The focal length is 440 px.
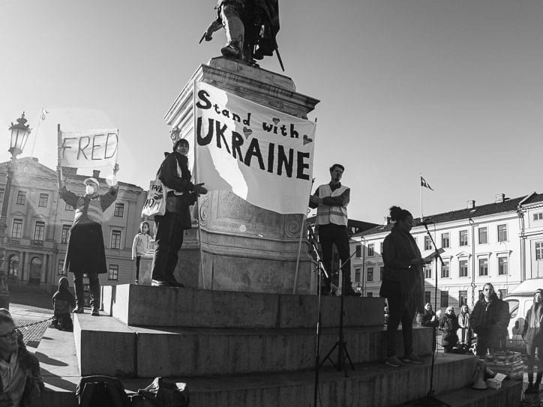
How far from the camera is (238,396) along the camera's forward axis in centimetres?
382

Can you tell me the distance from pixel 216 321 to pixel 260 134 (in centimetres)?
251

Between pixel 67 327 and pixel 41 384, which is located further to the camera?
pixel 67 327

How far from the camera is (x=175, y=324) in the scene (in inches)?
201

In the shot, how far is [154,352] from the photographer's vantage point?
4.20 m

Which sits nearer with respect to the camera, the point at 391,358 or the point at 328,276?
the point at 391,358

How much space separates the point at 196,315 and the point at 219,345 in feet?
2.76

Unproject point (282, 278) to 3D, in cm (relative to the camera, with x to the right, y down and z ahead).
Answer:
(17, 113, 659)

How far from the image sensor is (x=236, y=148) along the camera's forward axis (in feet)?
19.1

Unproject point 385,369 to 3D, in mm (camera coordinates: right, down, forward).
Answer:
(1376, 2014, 5149)

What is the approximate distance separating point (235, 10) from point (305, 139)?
280cm

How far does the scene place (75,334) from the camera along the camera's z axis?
220 inches

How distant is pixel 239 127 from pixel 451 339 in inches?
343

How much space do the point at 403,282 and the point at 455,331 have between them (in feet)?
23.2

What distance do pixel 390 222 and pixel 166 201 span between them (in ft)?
9.84

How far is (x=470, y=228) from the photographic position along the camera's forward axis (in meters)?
53.5

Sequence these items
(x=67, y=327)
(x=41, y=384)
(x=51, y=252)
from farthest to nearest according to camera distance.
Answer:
(x=51, y=252), (x=67, y=327), (x=41, y=384)

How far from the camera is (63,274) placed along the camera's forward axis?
8.09 meters

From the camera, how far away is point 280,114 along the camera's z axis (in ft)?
20.3

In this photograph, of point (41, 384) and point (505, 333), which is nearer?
point (41, 384)

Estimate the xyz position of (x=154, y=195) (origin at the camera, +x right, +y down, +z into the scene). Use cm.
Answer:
(-153, -9, 603)

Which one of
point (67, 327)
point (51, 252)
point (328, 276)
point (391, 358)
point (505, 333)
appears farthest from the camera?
point (51, 252)

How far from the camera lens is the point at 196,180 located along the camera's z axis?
541cm
